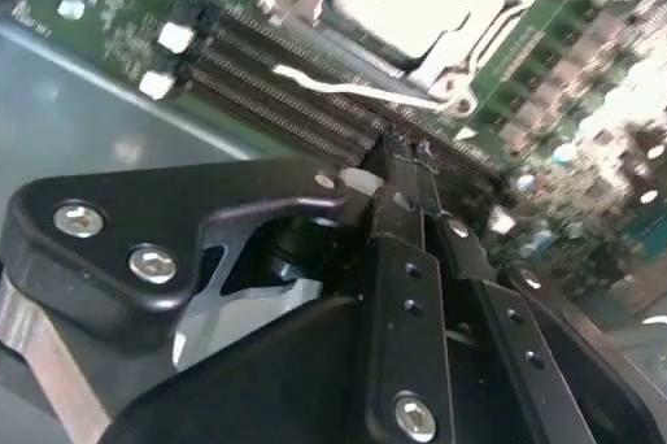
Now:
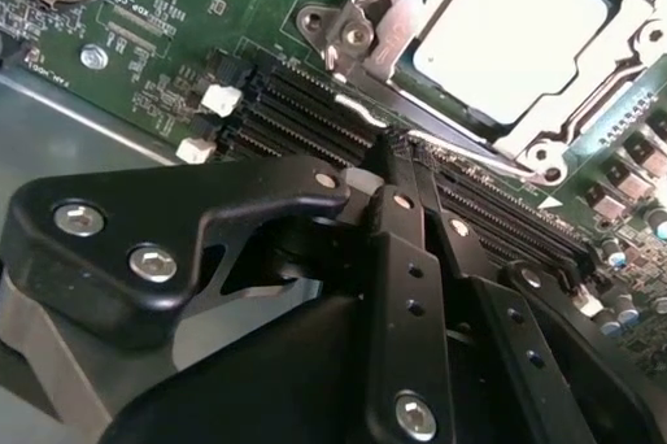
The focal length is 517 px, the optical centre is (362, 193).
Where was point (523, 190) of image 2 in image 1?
[440, 121]
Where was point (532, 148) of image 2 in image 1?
[441, 80]
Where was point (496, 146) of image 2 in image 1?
[409, 78]
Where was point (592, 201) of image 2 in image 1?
[497, 129]
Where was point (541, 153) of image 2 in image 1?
[449, 85]
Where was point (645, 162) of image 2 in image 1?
[538, 92]
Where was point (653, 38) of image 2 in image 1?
out of view
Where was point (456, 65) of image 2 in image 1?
[369, 6]
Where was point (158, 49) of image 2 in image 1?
[126, 1]
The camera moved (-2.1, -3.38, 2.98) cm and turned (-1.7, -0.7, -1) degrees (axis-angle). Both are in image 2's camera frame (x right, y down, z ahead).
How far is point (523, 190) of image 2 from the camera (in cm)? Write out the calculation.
In image 1: (440, 121)
Lens distortion: small
With the camera's turn undone = (440, 121) rotated by (1.7, 0.7, 1) degrees = (448, 107)
Parallax in y = 107 - 190 = -83 px
Pixels from centre = 107 - 193 = -86 px
Depth = (focal length · move down - pixels from centre · move ahead) / parallax = (517 · (-3.38) - (-86) · 2.98) / (-83) = (-1747.46 - (-256.28)) / (-83) = -1491.18 / (-83) = 18.0 cm
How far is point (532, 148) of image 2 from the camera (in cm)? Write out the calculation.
In image 1: (441, 80)
Lens distortion: small
With the camera's turn undone = (441, 80) rotated by (1.7, 0.7, 1) degrees = (450, 65)
Parallax in y = 65 - 148 = -83 px
Pixels from centre = 65 - 193 = -128 px
Depth = (focal length · move down - pixels from centre · move ahead) / parallax = (517 · (-3.38) - (-128) · 2.98) / (-83) = (-1747.46 - (-381.44)) / (-83) = -1366.02 / (-83) = 16.5 cm
